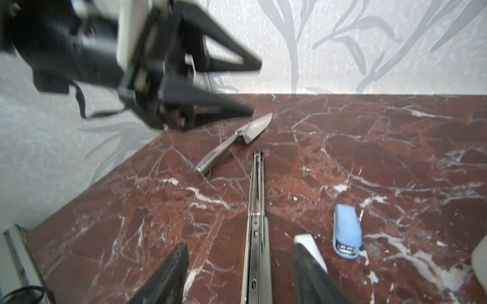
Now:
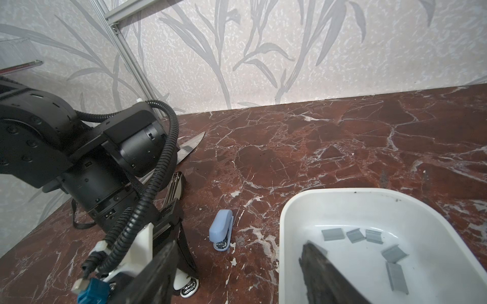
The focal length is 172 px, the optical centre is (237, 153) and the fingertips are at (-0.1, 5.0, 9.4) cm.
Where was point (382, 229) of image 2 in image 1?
out of view
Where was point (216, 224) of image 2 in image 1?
[346, 223]
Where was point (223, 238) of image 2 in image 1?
[360, 242]
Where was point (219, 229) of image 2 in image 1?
[354, 230]
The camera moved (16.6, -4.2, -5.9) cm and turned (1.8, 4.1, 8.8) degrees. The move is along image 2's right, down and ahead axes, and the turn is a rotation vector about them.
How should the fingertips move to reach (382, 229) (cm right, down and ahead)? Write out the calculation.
In image 1: out of view, so can't triangulate
Depth by eye: about 23.1 cm
Right of the camera: about 19.6 cm
Down from the camera: about 9.6 cm
Offset = (right, down, depth) - fingertips = (19.6, 9.6, 23.1) - (-0.1, 5.0, 9.4) = (19.7, 4.6, 13.7) cm
Between the fingers? no
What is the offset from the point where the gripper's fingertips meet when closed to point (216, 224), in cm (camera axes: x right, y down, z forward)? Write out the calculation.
In image 1: (346, 223)
Lens distortion: small
With the camera's turn undone = (346, 223) rotated by (-1.8, -4.1, -8.8) degrees = (340, 210)
Shift in x = 340 - 216 = 124 px
Pixels from centre = 340 - 237 = 103 px
Depth = (focal length * move right - pixels from centre * move ahead) / shift = (172 * 16.6 - 103 * (-5.9)) / 124 = (2855.2 - (-607.7)) / 124 = 3462.9 / 124 = 27.9 cm
Right of the camera: about -3.4 cm
Down from the camera: about 10.9 cm
Offset = (right, down, depth) - fingertips = (-3.4, 10.9, 27.9) - (-0.1, 5.0, 9.4) = (-3.3, 5.9, 18.5) cm
Between the fingers? no
